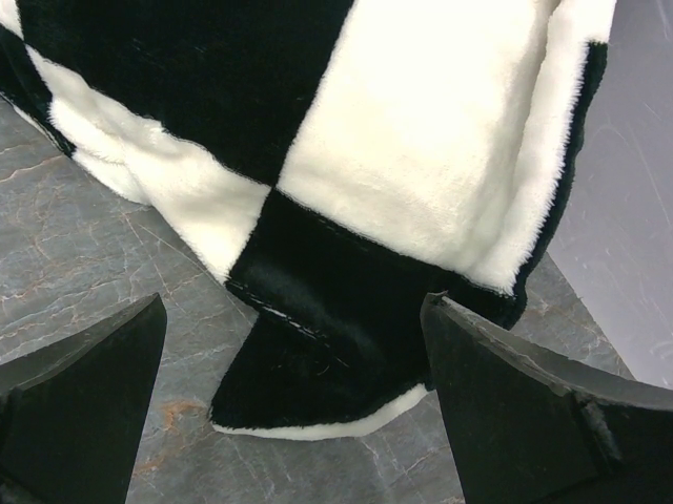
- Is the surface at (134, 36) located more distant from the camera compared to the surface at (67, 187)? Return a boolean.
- false
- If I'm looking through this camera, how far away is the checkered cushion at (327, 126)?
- 18.1 cm
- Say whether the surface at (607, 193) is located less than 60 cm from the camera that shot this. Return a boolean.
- true
